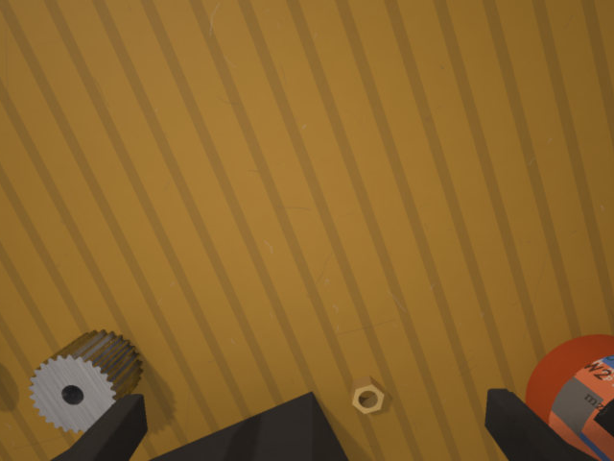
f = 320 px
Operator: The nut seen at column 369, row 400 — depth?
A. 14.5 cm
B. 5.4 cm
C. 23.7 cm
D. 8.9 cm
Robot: A
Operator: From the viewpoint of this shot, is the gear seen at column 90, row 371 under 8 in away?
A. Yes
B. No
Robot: A
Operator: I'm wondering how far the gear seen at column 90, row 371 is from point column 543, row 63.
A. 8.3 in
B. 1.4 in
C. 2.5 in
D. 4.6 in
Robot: A
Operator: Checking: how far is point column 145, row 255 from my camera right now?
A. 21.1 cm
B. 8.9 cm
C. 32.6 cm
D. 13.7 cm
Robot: D
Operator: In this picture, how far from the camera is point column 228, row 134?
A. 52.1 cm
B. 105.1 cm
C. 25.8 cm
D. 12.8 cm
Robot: D
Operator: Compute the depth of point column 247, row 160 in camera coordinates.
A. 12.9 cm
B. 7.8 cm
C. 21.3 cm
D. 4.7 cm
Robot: A
